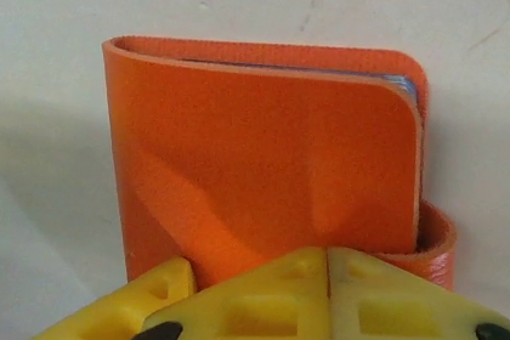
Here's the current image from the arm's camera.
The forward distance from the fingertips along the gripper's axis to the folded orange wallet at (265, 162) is 0.006 m.
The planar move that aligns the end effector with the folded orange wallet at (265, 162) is 0.012 m to the left and 0.022 m up.
